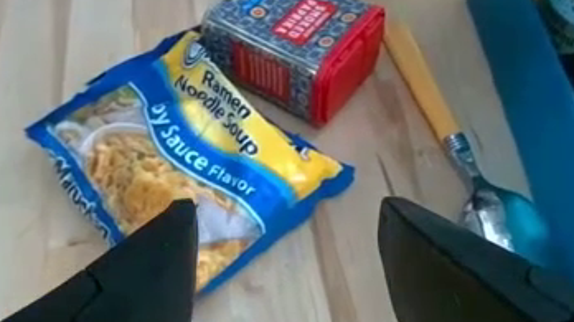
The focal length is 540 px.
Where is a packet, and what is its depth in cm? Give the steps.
Position in the image: (159, 139)
Endpoints: (96, 226), (253, 108)
Apparent size = √((253 - 96)² + (226 - 108)²) = 196 px
Physical size ≈ 9.5 cm
Depth = focal length · physical size / apparent size = 540 · 9.5 / 196 = 26.2 cm
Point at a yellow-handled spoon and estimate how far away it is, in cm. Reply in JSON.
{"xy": [500, 213], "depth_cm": 25.4}
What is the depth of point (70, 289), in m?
0.07
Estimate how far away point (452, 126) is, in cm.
29.0
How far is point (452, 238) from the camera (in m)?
0.08
